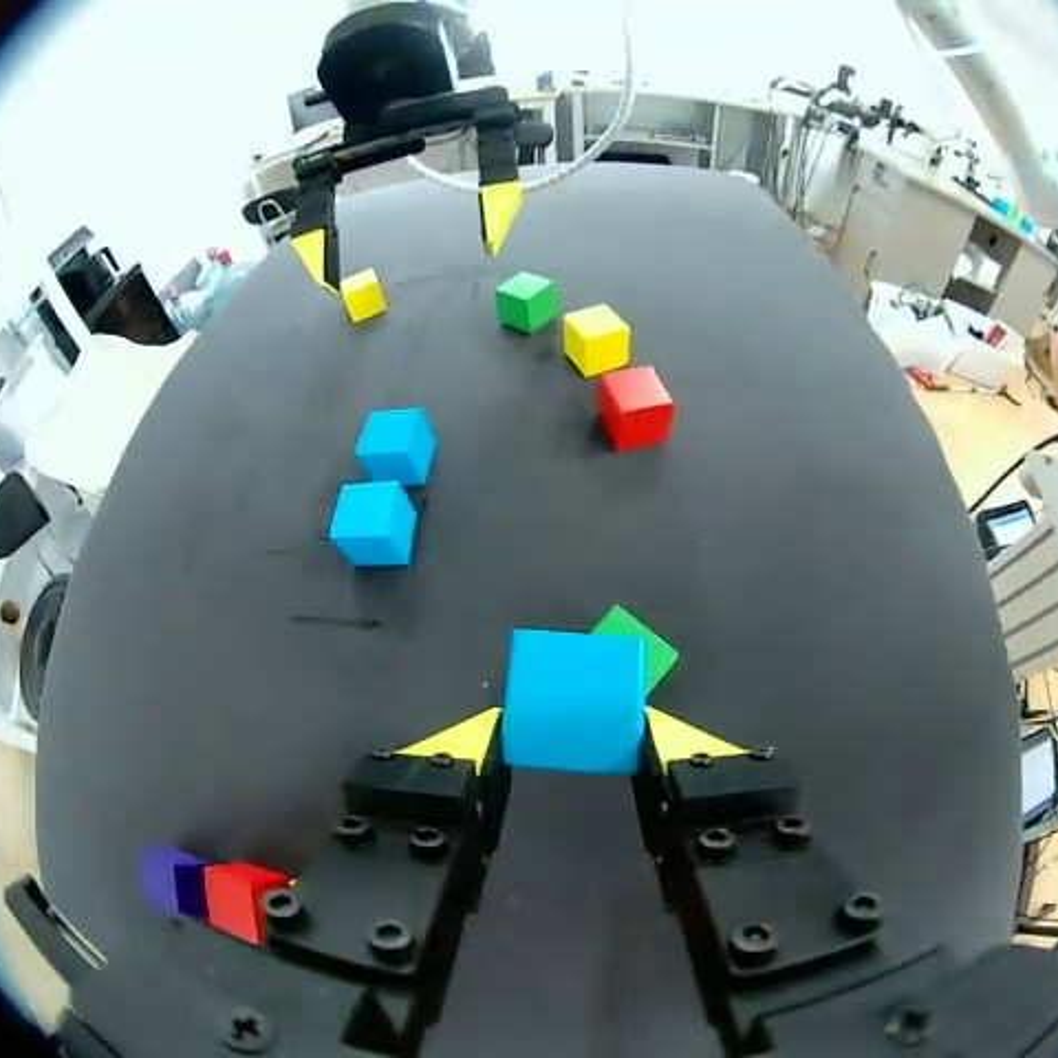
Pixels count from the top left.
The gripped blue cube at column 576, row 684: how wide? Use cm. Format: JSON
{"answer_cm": 3.0}
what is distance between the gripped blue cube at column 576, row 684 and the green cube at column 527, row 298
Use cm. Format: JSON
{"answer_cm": 25.8}
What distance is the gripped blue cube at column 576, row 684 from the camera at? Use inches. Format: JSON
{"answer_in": 3.8}
